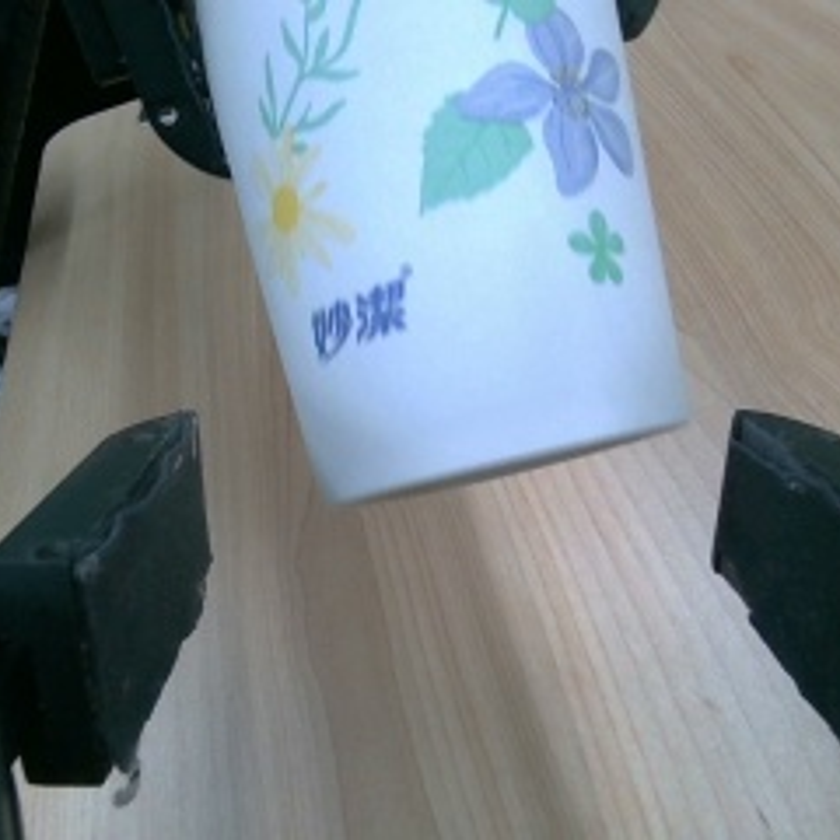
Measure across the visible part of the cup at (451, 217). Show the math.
Physical size ≈ 5.2 cm
Opposite edges: (254, 256), (645, 180)
Apparent size = √((645 − 254)² + (256 − 180)²) = 398 px
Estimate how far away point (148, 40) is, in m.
0.105
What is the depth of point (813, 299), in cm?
24.8
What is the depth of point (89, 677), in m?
0.068
